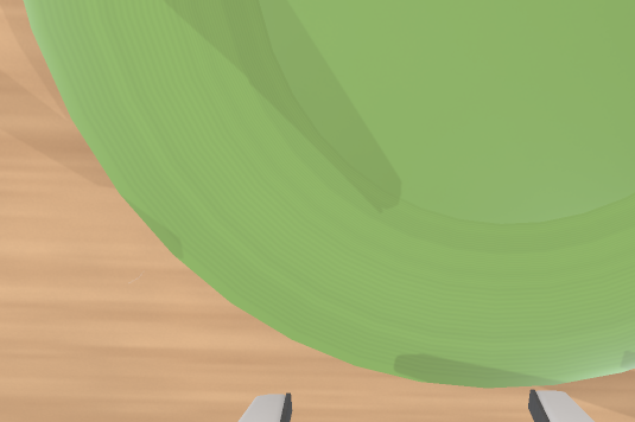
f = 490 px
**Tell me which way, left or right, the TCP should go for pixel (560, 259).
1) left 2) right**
2) right

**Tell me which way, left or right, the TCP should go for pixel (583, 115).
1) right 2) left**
1) right

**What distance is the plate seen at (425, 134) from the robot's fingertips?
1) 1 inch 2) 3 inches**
2) 3 inches

